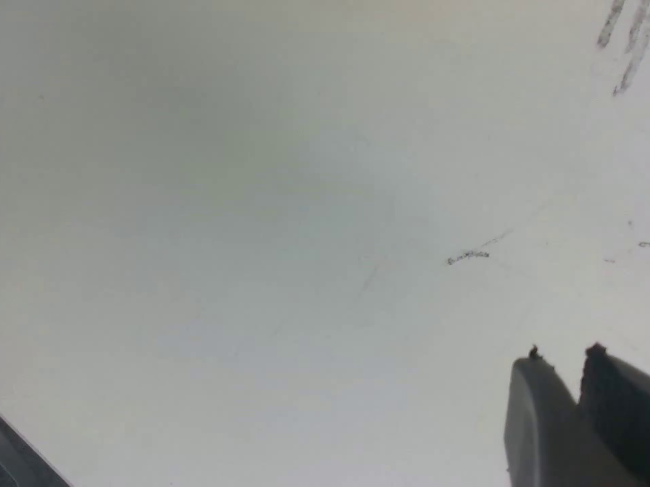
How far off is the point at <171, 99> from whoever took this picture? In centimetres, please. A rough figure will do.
32 centimetres
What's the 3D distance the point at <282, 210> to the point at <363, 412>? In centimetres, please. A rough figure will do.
10 centimetres
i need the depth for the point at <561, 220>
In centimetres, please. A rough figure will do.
24 centimetres
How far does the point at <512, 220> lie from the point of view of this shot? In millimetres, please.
248 millimetres
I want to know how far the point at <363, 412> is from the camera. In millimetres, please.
248 millimetres
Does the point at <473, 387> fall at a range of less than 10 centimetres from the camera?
no
